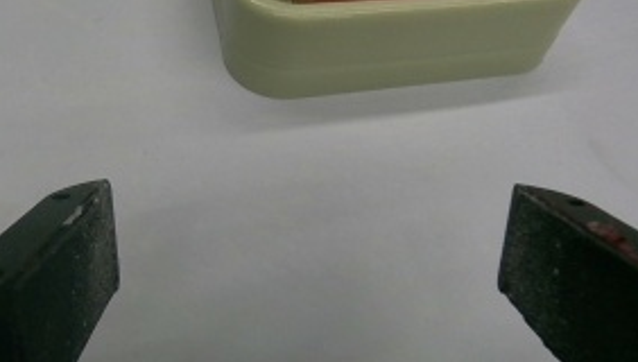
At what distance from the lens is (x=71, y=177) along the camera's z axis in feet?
0.45

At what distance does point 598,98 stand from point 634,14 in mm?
58

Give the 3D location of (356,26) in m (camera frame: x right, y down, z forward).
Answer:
(0.011, -0.046, 0.149)

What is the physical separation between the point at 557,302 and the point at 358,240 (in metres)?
0.06

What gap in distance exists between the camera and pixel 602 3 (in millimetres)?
223

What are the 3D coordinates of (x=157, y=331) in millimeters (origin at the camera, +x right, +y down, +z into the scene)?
(-41, 38, 121)

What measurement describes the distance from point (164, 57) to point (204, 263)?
7.9 cm

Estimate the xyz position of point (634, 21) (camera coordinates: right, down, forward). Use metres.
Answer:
(0.129, -0.066, 0.219)

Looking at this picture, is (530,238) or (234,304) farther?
(234,304)

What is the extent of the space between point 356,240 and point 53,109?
104 millimetres

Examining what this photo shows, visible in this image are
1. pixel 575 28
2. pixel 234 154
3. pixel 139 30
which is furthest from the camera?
pixel 575 28

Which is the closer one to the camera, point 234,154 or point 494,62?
point 234,154

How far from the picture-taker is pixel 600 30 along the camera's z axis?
0.21 metres

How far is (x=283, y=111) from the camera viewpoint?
0.16 meters

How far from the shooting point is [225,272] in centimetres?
13.2

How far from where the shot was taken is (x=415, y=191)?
0.16 meters

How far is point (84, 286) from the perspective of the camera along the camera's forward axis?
0.08 metres

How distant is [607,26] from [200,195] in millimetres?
182

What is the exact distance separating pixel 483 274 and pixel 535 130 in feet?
0.20

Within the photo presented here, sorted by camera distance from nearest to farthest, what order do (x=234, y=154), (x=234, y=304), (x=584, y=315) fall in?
1. (x=584, y=315)
2. (x=234, y=304)
3. (x=234, y=154)

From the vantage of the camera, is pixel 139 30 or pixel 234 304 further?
pixel 139 30

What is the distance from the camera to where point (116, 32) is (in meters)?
0.17

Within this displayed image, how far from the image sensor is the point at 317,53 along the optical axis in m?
0.15
